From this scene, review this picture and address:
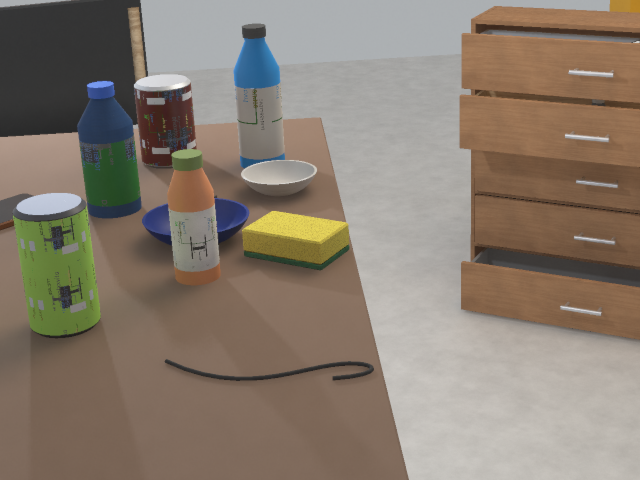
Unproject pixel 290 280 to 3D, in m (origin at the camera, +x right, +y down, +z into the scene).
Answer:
(-0.030, 0.041, 1.179)

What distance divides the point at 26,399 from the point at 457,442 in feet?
5.393

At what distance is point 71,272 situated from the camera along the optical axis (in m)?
1.058

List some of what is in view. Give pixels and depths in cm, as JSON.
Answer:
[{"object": "bottle", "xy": [258, 100], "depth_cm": 147.6}]

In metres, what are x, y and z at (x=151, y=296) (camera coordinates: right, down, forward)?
(-0.167, 0.056, 1.159)

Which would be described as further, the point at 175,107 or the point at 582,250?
the point at 582,250

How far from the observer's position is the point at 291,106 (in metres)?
5.067

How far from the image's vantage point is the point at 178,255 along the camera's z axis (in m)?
1.173

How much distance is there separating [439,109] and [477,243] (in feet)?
6.224

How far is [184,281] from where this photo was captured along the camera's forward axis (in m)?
1.181

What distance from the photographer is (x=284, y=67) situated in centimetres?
574.1

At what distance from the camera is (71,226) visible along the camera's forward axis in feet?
3.431

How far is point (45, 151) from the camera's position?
64.24 inches

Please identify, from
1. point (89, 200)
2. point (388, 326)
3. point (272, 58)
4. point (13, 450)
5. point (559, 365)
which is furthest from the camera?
point (388, 326)

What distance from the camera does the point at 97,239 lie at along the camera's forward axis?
1310mm

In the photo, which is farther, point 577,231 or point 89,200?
point 577,231

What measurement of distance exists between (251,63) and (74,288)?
1.637 feet

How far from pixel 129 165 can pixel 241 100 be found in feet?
0.641
